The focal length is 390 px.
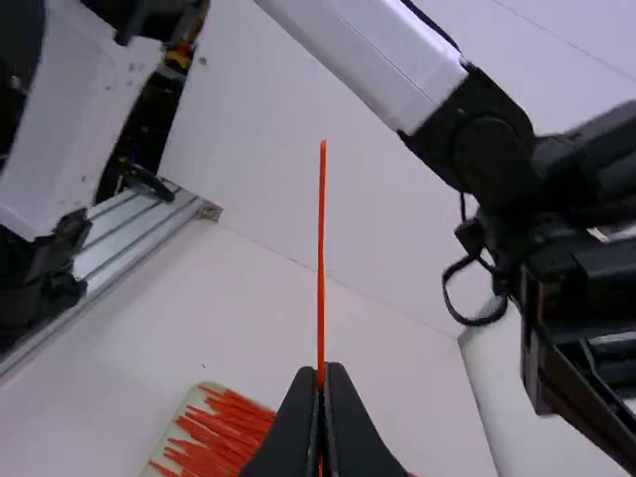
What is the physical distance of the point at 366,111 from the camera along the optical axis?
72.4 centimetres

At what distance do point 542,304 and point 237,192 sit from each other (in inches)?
27.91

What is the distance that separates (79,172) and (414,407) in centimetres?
59.6

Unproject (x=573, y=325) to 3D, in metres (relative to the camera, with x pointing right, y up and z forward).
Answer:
(0.116, -0.037, 0.176)

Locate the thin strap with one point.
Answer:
[321,257]

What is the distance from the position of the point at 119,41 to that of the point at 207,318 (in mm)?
435

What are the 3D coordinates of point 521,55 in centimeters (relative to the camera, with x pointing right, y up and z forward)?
(34.0, 31.6, 65.0)

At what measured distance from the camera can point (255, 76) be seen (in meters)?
0.72

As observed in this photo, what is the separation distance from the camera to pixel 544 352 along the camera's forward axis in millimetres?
179

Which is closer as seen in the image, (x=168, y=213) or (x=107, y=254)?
(x=107, y=254)

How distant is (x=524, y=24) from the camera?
0.63 m

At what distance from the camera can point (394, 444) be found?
1.854 ft

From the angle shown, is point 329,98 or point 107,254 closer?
point 107,254

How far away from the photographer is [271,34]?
0.69 metres

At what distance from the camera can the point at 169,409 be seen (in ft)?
1.49

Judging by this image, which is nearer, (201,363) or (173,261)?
(201,363)

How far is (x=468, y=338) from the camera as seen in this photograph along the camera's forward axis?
0.90m

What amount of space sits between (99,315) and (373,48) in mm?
486
